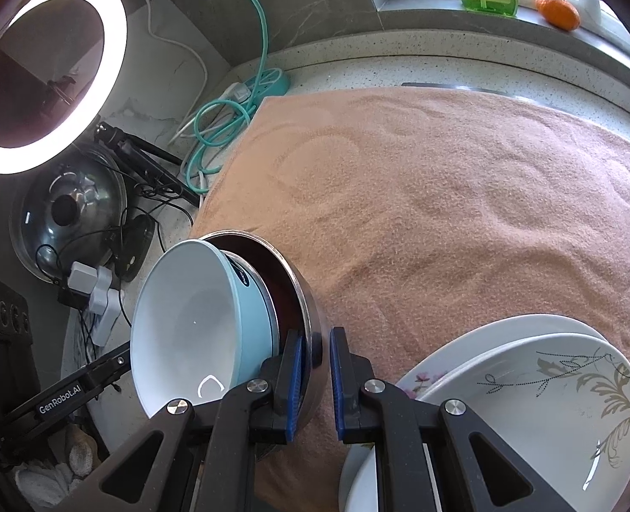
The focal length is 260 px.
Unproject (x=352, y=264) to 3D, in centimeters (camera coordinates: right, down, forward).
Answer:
(2.7, 0.6, 18.4)

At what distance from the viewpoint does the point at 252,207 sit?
0.828 ft

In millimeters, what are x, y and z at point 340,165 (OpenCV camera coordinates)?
(23, -81, 225)

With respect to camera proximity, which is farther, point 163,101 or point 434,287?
point 163,101

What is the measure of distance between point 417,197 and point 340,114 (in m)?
0.141

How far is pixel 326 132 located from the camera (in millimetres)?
251

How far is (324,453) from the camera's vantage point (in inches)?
5.64

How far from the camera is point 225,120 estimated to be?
43.9cm

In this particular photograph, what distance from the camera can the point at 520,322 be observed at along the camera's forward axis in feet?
0.342

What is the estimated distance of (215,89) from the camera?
45.0 centimetres

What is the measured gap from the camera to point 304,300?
120 millimetres

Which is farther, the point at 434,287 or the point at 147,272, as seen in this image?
the point at 147,272

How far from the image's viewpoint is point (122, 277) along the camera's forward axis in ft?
1.263

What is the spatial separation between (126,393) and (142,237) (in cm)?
27.2

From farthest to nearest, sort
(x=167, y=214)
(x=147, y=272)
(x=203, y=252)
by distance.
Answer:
(x=167, y=214)
(x=147, y=272)
(x=203, y=252)

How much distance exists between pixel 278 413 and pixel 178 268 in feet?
0.375

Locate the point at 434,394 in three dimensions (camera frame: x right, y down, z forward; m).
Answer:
(0.052, 0.059, 0.093)

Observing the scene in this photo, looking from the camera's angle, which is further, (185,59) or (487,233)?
(185,59)

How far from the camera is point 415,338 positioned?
151 mm

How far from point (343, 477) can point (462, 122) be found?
291 mm

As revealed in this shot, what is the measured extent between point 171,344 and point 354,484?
0.136m

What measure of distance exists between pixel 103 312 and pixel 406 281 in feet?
1.599

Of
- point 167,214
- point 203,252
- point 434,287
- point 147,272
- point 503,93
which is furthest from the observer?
point 167,214
